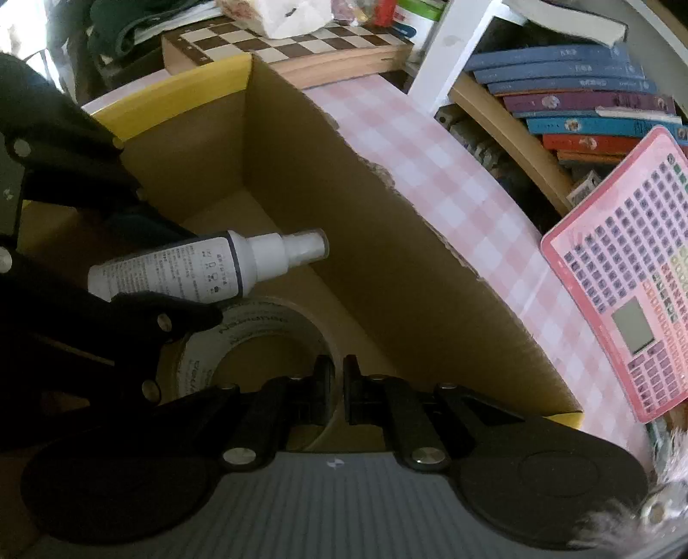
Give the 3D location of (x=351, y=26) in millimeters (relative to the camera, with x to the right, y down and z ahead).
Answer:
(23, -331, 310)

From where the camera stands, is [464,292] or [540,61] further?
[540,61]

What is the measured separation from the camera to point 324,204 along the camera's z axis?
161 mm

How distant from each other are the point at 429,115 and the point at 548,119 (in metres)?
0.156

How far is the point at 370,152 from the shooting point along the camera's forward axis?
0.938 feet

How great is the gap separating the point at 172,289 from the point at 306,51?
0.914ft

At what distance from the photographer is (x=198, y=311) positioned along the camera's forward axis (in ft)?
0.403

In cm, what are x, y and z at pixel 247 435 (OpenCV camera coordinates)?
(-1.9, 3.2, 6.2)

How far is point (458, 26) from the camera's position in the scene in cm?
23.7

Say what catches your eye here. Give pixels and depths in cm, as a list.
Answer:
- box [387,241]: 13.9 cm

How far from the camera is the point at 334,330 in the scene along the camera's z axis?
0.212m

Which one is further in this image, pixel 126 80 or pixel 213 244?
pixel 126 80

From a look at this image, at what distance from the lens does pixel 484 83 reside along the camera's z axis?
332mm

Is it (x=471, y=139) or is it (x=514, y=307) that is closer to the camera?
(x=514, y=307)

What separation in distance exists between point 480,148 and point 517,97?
92 mm

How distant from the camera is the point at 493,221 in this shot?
0.960 ft

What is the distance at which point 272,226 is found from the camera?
0.227m

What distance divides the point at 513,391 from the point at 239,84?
20.4cm
